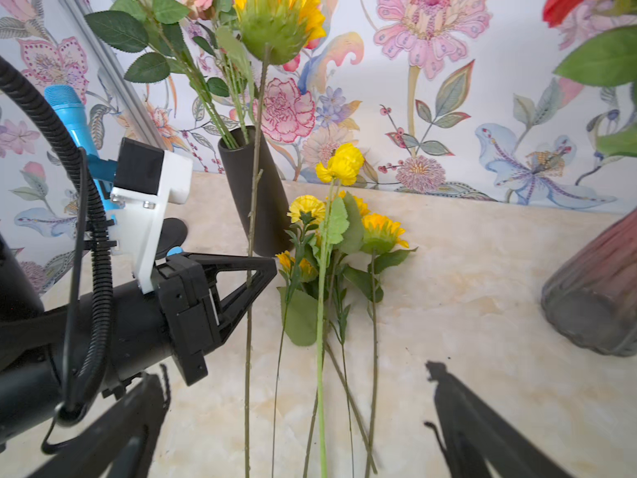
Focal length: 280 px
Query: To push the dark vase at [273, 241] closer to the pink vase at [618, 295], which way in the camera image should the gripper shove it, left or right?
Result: right
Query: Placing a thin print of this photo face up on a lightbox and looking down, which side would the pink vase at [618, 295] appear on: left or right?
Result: right
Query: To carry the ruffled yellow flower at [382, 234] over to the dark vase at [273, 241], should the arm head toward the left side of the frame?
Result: yes
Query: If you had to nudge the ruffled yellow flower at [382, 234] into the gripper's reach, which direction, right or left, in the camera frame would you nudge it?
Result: left
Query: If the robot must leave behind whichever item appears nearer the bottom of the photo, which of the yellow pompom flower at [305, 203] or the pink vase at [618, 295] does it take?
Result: the yellow pompom flower
